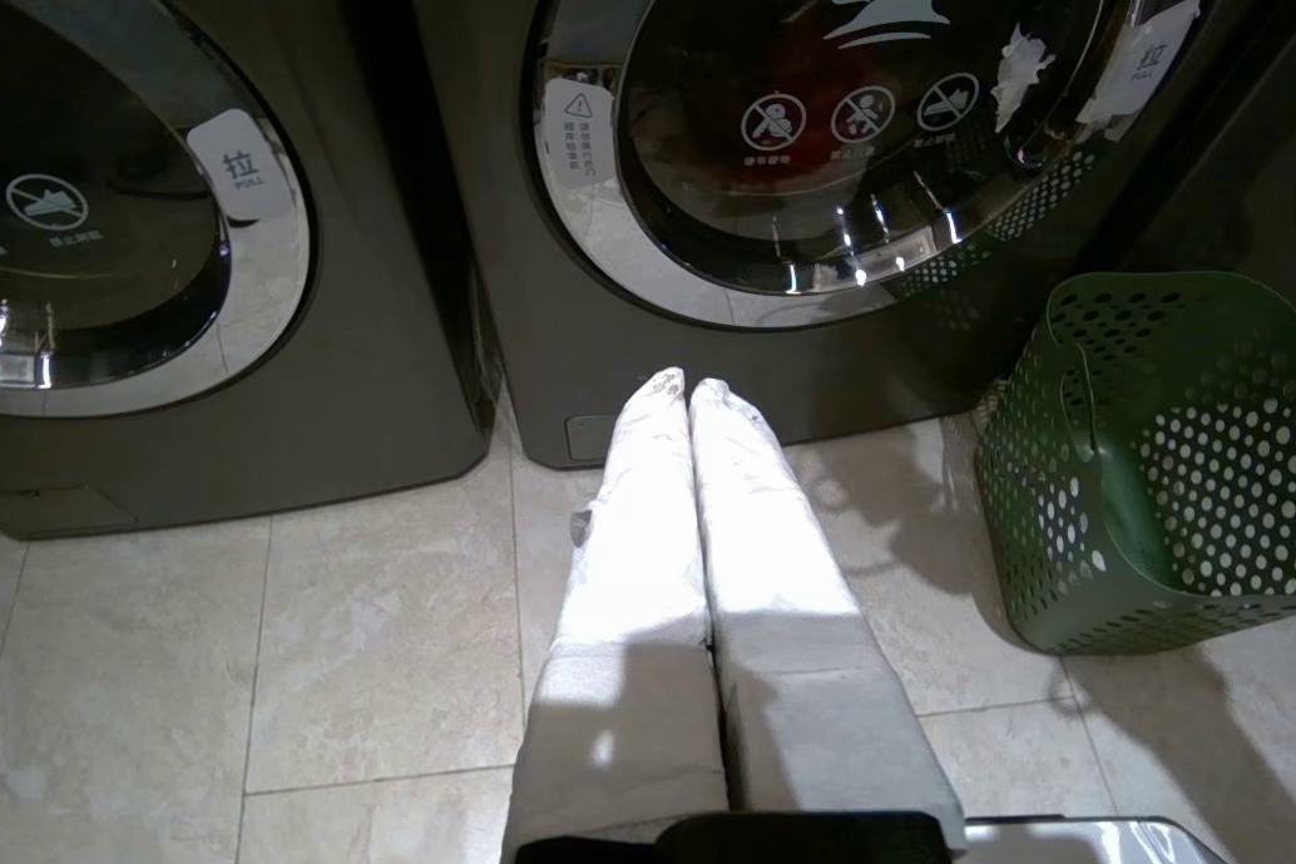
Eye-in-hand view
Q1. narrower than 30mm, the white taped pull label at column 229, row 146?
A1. no

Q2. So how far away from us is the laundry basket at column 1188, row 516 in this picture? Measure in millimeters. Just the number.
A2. 987

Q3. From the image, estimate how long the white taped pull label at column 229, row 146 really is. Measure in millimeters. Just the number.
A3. 89

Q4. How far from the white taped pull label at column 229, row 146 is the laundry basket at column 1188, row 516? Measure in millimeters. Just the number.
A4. 1102

